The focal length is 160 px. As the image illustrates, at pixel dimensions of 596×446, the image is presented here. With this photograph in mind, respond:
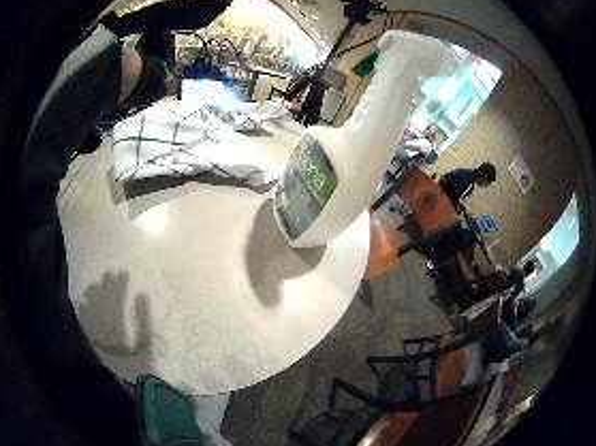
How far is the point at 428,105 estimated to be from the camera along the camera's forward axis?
2164 mm

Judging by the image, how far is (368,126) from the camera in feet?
0.413

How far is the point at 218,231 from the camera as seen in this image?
0.611 ft

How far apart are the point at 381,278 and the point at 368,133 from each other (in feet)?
4.804

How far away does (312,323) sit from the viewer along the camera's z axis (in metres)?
0.170

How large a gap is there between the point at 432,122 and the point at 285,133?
388.6 cm

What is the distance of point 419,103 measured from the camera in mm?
2183

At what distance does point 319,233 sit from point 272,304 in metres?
0.098

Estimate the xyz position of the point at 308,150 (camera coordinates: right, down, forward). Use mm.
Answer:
(11, -80, 167)

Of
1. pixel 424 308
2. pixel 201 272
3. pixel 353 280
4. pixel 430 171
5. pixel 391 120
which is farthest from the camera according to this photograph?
pixel 430 171

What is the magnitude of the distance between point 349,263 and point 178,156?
0.301 m

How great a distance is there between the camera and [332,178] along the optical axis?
148 millimetres

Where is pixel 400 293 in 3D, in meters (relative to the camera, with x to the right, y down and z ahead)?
(0.962, 0.675, 1.274)

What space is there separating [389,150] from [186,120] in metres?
0.312

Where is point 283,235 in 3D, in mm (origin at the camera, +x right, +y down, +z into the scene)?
(-21, 18, 224)

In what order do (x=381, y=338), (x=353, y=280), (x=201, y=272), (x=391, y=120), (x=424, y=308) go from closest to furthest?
(x=391, y=120) → (x=201, y=272) → (x=353, y=280) → (x=381, y=338) → (x=424, y=308)

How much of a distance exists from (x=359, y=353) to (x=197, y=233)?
1178 millimetres

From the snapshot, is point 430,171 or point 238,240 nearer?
point 238,240

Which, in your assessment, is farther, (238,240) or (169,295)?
(238,240)

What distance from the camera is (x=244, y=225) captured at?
20.7cm

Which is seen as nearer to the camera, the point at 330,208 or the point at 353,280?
the point at 330,208

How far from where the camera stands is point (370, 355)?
2.713 feet

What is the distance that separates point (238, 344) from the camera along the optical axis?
5.02 inches
